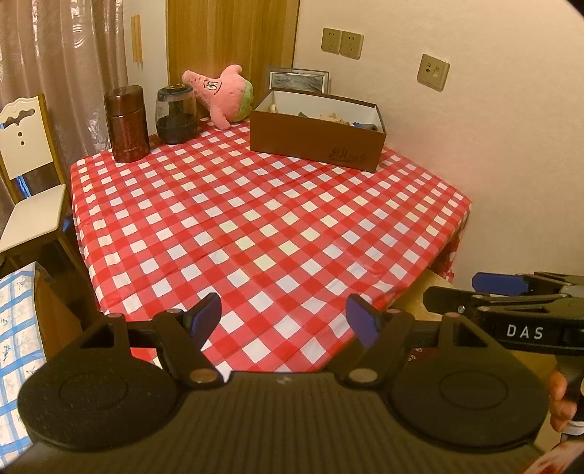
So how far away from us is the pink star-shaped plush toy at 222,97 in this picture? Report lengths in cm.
71.3cm
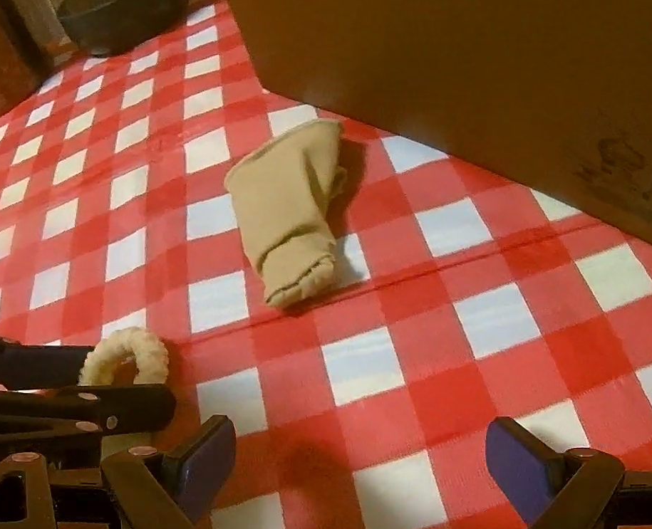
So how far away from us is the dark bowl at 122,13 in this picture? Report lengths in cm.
40.2cm
